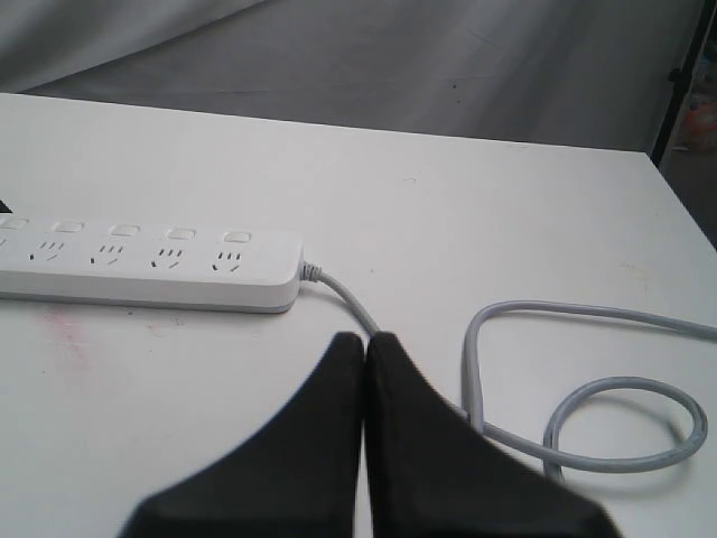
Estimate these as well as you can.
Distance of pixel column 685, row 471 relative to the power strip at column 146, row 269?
Roughly 35.3 cm in a straight line.
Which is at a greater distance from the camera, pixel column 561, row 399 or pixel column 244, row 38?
The farther one is pixel column 244, row 38.
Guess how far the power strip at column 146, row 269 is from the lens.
38.3 cm.
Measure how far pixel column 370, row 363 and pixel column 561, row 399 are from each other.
It's about 28.5 cm.
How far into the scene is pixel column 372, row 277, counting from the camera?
43.7 cm from the camera.
